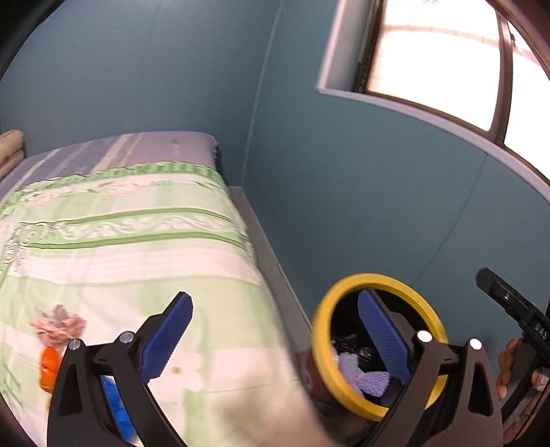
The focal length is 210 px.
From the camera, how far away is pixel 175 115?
1.198 metres

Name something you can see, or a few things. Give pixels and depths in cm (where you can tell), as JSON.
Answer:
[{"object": "orange scrap", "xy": [46, 368]}, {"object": "bed", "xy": [120, 240], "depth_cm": 33.3}, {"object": "bright window", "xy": [439, 58]}]

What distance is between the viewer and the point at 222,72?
43.96 inches

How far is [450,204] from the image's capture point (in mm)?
319

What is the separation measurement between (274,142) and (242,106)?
20.93 inches

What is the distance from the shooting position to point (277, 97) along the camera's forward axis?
3.356 feet

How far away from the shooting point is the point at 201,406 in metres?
0.165

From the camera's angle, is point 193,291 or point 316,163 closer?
point 193,291

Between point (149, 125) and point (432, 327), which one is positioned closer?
point (432, 327)

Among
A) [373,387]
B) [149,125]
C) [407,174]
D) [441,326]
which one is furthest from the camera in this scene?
[149,125]

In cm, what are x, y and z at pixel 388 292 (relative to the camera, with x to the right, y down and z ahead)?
(22.5, 11.5, 36.1)

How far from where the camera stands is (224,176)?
5.392 feet

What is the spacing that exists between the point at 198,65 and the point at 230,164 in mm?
844

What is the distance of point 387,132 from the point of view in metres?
0.447

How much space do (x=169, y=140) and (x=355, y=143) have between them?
1022 mm

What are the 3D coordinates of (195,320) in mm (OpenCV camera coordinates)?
(-106, 116, 252)

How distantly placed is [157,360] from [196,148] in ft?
3.585

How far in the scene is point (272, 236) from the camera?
3.899ft
